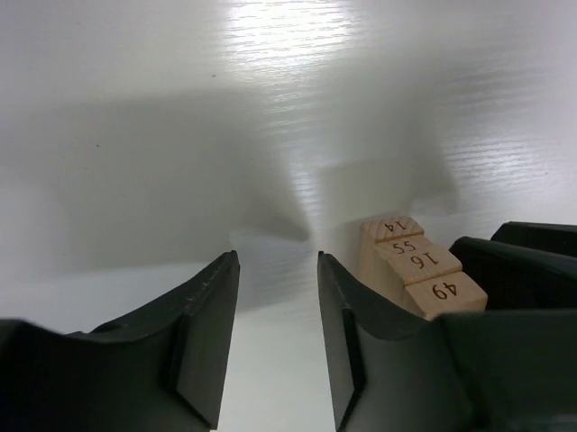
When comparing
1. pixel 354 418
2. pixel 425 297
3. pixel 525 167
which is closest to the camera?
pixel 354 418

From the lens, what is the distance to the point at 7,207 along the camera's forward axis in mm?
120

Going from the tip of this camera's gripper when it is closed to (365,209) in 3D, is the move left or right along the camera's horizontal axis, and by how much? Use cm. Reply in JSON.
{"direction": "right", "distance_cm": 4.0}

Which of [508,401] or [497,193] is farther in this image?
[497,193]

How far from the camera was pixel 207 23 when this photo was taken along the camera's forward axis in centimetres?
10.8

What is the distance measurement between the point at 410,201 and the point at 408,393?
0.428 ft

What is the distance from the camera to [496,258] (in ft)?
0.43

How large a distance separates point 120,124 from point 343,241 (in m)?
0.10

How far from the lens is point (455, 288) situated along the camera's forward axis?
12.4cm

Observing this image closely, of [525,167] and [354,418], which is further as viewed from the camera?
[525,167]

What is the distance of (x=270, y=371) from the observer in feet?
0.65

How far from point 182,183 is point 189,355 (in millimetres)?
71

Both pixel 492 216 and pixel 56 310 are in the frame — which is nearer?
pixel 56 310

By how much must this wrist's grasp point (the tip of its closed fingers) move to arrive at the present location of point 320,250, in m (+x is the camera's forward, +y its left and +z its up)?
(0.015, -0.020, 0.003)

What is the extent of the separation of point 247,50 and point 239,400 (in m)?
0.19

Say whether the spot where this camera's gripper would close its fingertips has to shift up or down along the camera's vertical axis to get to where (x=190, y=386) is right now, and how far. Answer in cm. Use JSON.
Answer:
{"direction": "down", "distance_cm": 2.0}

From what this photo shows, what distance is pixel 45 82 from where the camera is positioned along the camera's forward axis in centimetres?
10.5

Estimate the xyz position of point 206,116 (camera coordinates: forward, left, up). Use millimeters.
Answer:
(122, 29, 35)

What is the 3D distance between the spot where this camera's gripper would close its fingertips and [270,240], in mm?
10

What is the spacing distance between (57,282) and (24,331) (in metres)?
0.12

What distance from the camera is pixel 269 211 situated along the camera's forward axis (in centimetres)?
14.7

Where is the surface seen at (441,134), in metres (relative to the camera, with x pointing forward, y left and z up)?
(0.150, -0.064, 0.035)

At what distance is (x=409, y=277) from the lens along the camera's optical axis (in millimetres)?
128

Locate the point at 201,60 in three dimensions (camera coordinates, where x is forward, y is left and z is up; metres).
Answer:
(0.113, 0.029, 0.050)

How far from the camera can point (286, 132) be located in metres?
0.13

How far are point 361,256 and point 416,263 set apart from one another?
0.114 ft

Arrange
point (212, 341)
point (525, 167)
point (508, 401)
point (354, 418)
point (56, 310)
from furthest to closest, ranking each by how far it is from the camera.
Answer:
1. point (525, 167)
2. point (56, 310)
3. point (212, 341)
4. point (354, 418)
5. point (508, 401)
